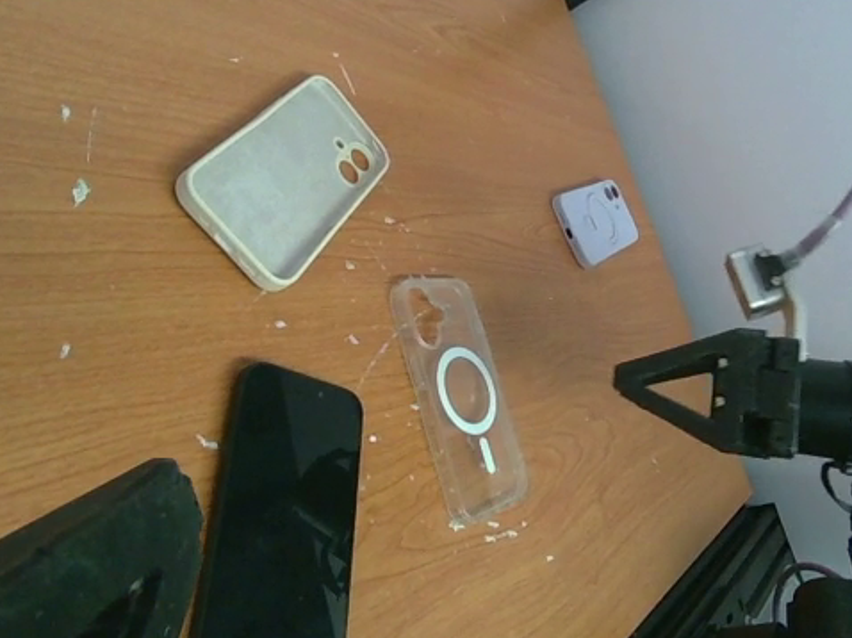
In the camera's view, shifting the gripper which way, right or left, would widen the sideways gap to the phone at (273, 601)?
right
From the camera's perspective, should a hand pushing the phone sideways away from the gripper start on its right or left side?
right
